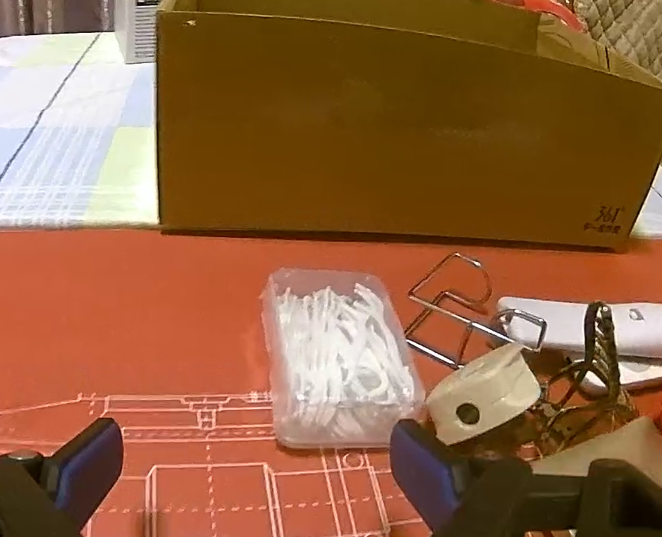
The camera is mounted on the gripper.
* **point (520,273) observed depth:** 35.2 centimeters
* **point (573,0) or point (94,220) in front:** point (94,220)
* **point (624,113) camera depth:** 31.7 centimeters
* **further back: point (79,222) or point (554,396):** point (79,222)
